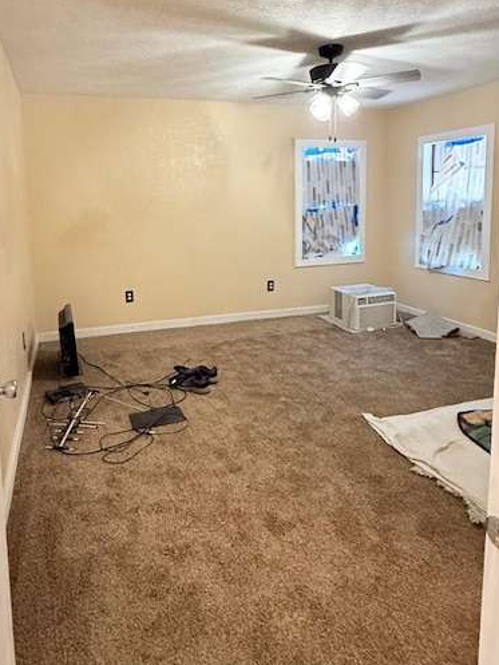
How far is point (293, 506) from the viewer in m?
2.25

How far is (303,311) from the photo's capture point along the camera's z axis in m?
5.27

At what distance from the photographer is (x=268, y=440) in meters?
2.76

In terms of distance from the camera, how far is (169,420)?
291 centimetres

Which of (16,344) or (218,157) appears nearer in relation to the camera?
(16,344)

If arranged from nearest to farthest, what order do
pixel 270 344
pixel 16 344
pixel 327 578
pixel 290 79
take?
1. pixel 327 578
2. pixel 16 344
3. pixel 290 79
4. pixel 270 344

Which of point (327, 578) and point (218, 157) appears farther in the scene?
point (218, 157)

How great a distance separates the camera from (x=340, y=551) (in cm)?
201

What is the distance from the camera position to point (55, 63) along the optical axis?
2.79 m

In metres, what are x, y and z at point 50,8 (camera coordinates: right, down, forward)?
(-1.01, -1.63, 1.93)

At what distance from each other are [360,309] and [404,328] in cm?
50

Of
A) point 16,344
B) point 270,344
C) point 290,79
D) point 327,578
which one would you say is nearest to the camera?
point 327,578

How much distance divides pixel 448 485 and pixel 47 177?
377cm

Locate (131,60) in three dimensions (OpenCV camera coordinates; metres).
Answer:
(-0.83, -1.92, 2.82)

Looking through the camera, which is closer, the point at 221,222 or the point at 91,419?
the point at 91,419

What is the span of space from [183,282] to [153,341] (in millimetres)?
746

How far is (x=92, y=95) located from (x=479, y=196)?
12.3 ft

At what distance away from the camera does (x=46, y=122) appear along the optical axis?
3.69m

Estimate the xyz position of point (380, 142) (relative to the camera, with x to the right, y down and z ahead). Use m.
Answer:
(1.52, -2.24, 5.10)

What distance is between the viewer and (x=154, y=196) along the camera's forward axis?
14.1ft

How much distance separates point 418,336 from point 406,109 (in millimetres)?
2495

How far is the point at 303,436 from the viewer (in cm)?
281

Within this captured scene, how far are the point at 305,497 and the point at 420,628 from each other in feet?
2.21
